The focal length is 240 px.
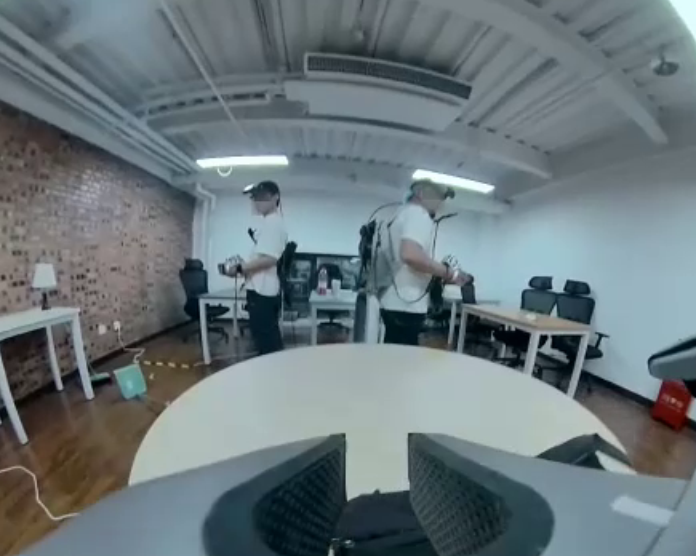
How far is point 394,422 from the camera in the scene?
43.2cm

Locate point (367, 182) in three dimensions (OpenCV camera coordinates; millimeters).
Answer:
(298, -1601, 3996)

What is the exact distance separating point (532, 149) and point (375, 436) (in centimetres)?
400.5

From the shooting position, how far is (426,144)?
11.080 feet

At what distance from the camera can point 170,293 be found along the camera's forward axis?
3651mm

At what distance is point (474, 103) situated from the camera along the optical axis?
2.234 meters

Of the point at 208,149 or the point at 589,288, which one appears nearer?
the point at 589,288

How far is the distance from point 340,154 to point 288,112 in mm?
1699

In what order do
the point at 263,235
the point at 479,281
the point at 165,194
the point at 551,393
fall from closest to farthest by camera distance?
1. the point at 551,393
2. the point at 263,235
3. the point at 165,194
4. the point at 479,281

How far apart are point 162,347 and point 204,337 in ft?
3.539

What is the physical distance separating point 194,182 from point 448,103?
383.8 cm

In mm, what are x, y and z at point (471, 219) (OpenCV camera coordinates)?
(2418, -1237, 4475)

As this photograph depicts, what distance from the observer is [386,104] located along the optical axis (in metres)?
2.129

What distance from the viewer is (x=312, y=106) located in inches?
88.26

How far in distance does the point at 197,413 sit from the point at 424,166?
4.667m

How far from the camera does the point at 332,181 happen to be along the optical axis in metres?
3.890

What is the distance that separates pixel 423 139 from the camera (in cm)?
272.2

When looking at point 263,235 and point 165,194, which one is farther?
point 165,194

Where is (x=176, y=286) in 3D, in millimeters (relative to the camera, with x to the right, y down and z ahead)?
(-2996, 64, 3858)

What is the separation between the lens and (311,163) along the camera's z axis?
4.100m

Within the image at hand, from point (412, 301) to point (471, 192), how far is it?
11.636 ft

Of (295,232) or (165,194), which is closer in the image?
(165,194)

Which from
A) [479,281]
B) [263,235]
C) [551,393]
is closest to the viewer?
[551,393]
